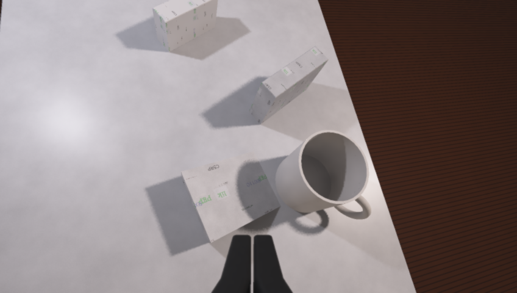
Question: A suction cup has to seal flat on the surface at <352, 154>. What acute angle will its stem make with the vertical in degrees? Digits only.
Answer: 90

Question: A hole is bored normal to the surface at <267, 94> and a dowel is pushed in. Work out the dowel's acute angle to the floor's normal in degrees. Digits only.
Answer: 89

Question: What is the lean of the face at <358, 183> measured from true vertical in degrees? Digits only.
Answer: 0

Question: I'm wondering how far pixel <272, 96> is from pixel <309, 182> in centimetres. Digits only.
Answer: 14.4

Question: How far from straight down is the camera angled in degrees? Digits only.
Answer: 23

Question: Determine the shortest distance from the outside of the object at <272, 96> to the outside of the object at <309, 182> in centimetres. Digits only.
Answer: 6.6

